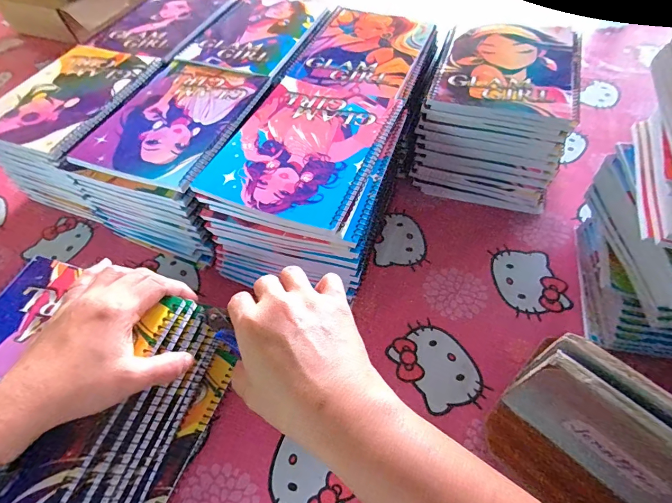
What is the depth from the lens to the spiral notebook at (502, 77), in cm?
43.5
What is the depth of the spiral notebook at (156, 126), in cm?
42.4
